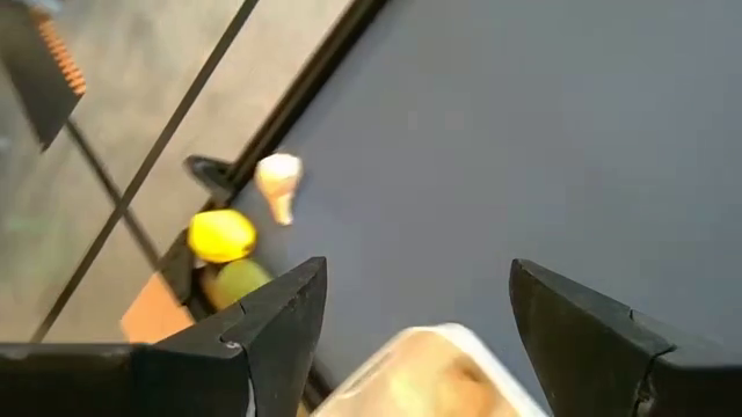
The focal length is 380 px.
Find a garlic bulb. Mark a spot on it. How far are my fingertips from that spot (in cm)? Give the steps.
Where the fingertips would meet: at (409, 277), depth ~ 11.0 cm
Garlic bulb: at (278, 181), depth ~ 34.2 cm
Ahead = object depth - fingertip depth = 34.2 - 11.0 = 23.2 cm
Right of the fingertips ~ -9.7 cm
Down from the fingertips ~ -4.7 cm
Distance = sqrt(ahead**2 + right**2 + down**2) = sqrt(23.2**2 + (-9.7)**2 + (-4.7)**2) = 25.6 cm
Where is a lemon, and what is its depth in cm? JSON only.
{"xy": [220, 235], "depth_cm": 34.9}
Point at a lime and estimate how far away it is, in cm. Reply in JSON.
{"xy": [235, 279], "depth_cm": 33.8}
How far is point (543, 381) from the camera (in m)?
0.08
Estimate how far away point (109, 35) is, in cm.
199.2
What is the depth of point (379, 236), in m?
0.34
